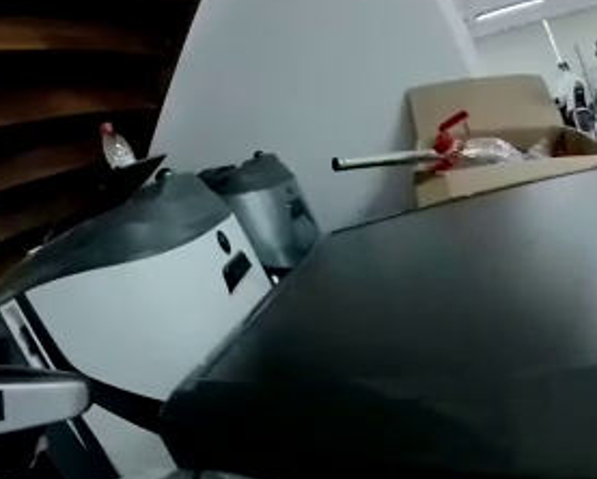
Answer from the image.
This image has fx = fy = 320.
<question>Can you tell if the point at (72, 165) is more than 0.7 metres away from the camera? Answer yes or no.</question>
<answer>yes</answer>
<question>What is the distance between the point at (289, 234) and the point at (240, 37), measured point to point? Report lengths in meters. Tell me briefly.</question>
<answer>Looks like 1.00 metres.</answer>
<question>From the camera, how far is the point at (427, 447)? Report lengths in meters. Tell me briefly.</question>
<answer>0.15 metres or so.</answer>
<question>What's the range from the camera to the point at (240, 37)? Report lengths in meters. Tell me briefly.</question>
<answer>1.48 metres, roughly.</answer>
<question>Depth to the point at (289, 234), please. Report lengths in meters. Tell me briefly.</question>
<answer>The camera is 1.21 metres from the point at (289, 234).</answer>
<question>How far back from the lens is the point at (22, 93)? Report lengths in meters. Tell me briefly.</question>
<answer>I'd estimate 0.96 metres.</answer>
